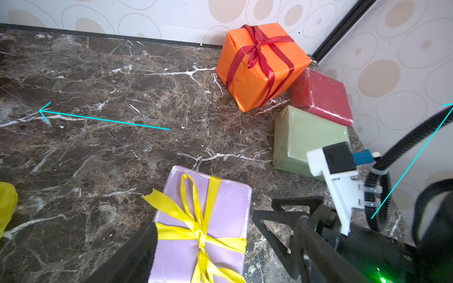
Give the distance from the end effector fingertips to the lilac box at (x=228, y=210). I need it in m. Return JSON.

{"result_m": 0.139}

